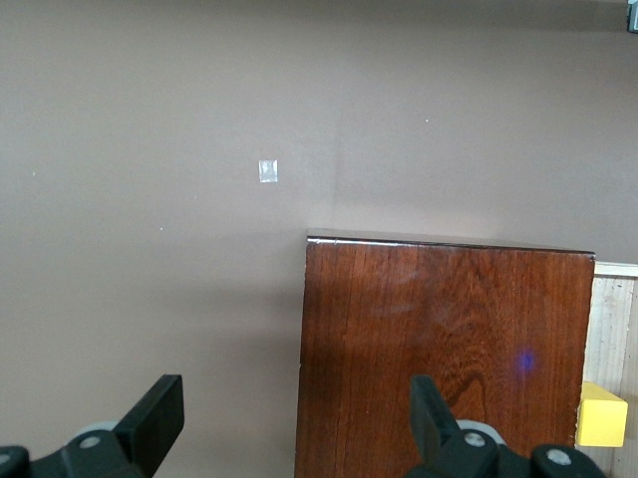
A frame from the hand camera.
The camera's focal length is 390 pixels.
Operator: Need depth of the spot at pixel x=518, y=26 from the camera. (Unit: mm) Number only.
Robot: 528
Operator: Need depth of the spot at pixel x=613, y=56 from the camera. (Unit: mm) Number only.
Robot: 537
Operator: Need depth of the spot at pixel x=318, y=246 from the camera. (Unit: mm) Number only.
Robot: 330
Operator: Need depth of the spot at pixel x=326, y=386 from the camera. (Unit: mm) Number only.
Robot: 337
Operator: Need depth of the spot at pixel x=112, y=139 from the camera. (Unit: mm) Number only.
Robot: 518
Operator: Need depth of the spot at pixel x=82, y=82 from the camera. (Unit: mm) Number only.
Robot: 511
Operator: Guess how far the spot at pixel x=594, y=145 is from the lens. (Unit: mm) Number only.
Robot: 545
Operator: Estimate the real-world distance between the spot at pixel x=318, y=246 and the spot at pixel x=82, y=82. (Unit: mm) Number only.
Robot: 426
